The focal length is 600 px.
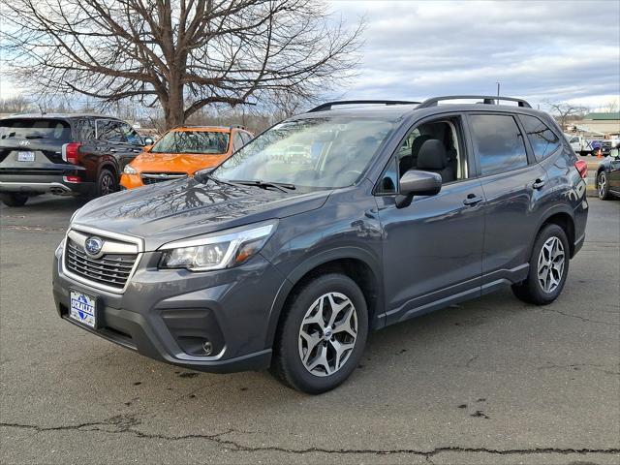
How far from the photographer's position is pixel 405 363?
164 inches

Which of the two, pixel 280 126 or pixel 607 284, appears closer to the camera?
pixel 280 126

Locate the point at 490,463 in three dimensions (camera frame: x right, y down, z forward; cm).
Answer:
(88, 113, 294)

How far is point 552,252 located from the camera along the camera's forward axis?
5461mm

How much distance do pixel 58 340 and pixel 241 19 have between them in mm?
14214

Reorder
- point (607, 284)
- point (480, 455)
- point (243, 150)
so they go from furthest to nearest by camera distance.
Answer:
point (607, 284)
point (243, 150)
point (480, 455)

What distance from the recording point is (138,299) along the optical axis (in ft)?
10.4

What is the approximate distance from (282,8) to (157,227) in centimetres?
1509

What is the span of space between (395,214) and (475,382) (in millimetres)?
1197

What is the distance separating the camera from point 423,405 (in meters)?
3.54

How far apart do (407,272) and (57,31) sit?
52.2ft

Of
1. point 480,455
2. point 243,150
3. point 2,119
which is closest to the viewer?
point 480,455

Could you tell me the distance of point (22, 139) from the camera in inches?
416

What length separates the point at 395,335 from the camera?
4.73 metres

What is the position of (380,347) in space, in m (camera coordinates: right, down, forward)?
(0.52, 0.86, 4.48)

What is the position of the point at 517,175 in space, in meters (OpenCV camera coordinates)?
(1.73, -0.47, 5.00)

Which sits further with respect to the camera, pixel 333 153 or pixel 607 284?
pixel 607 284

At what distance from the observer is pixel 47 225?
33.0ft

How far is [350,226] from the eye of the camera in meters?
3.64

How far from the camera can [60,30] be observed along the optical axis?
54.6ft

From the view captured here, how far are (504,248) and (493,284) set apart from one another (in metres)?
0.30

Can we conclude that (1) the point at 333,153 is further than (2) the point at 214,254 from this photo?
Yes

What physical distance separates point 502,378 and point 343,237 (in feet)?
4.76
